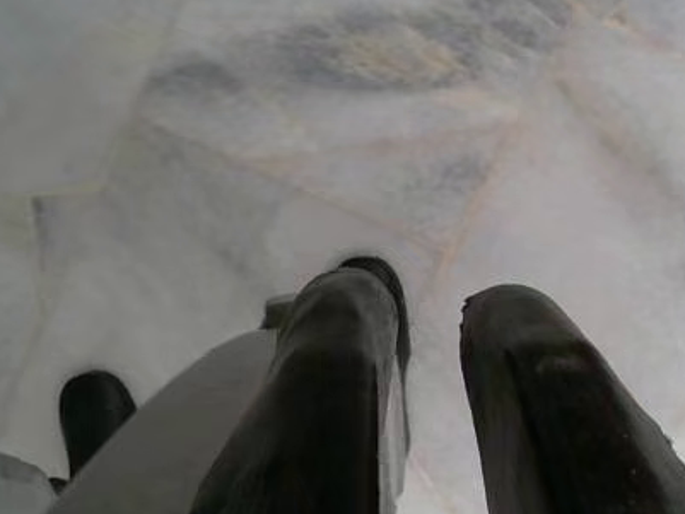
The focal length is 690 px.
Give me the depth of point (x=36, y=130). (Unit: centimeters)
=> roughly 67.7 centimeters
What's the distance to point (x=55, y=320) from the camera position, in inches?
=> roughly 26.8 inches
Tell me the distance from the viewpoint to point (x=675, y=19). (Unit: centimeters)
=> roughly 60.1 centimeters
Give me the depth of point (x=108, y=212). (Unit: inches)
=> roughly 26.4 inches
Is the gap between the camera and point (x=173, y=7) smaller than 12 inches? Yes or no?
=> no
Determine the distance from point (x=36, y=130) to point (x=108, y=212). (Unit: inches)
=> roughly 4.0 inches
